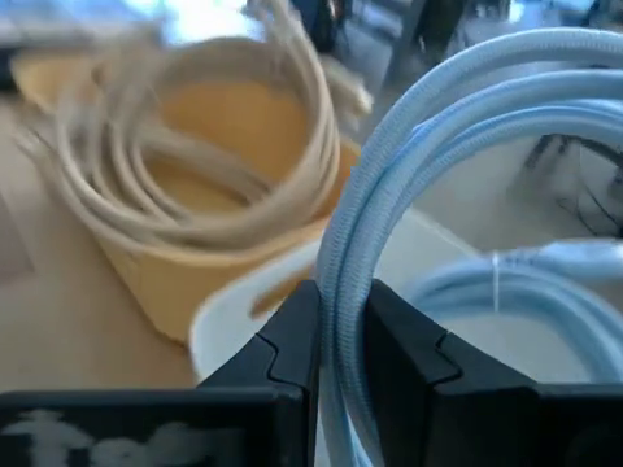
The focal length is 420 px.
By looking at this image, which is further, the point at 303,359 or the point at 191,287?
the point at 191,287

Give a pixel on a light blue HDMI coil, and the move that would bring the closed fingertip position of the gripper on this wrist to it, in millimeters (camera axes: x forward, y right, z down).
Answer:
(517, 78), offset (-7, 41, -56)

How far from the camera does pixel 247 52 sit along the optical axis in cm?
24.6

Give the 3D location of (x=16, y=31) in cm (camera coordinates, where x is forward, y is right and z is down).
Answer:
(40.8, -29.2, -19.9)

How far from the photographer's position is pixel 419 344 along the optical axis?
74 mm

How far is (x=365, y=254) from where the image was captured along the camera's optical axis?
0.329ft

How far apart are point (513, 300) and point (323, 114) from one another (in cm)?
13.9

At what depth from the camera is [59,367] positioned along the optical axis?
0.643ft

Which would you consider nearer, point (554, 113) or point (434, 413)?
point (434, 413)

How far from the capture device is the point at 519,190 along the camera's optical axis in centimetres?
235.1

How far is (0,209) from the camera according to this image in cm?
25.8

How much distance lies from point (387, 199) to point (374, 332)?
32 millimetres

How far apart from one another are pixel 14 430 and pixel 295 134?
0.259 metres

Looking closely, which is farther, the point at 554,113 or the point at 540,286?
the point at 540,286

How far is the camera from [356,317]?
98 millimetres

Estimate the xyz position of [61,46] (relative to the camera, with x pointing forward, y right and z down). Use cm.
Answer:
(40.4, -24.4, -18.3)

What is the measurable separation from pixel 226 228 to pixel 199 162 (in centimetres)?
11.6

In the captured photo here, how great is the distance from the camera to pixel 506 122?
107mm
